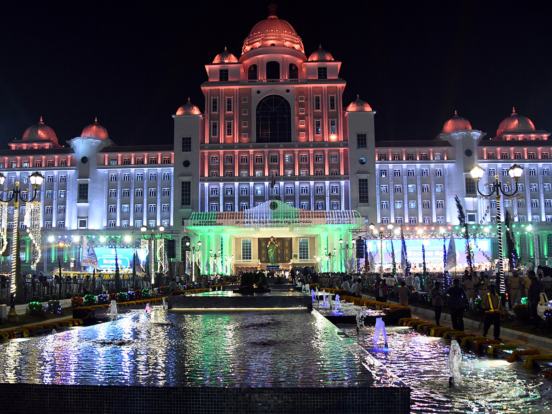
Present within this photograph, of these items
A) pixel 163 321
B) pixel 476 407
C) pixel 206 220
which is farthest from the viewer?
pixel 206 220

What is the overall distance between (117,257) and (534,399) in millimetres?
34179

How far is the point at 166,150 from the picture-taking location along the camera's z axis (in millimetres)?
72750

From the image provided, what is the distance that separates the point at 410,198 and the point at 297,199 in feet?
50.3

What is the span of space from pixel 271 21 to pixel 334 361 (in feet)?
245

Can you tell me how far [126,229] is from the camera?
226 ft

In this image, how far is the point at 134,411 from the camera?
527 cm

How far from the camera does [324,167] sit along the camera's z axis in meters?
70.8

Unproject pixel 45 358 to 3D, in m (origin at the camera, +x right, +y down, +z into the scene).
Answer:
(-3.18, 2.09, 7.28)

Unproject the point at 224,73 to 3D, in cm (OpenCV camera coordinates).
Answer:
(-722, -1865, 7369)

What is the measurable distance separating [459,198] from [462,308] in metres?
59.3

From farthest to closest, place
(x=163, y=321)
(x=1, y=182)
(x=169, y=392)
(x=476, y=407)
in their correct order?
1. (x=1, y=182)
2. (x=163, y=321)
3. (x=476, y=407)
4. (x=169, y=392)

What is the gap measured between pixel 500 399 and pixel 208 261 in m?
53.7

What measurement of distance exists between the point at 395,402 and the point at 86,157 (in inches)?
2898

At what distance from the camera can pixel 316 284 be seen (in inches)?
1374

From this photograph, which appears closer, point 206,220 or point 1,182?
point 1,182

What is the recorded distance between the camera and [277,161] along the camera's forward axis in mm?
71188

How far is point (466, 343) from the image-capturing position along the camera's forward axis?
11359 mm

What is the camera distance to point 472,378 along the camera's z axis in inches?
321

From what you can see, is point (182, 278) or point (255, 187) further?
point (255, 187)

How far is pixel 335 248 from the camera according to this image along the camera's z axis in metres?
61.1

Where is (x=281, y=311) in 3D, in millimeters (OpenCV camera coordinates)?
(166, 3278, 16609)

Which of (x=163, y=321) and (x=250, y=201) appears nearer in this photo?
(x=163, y=321)
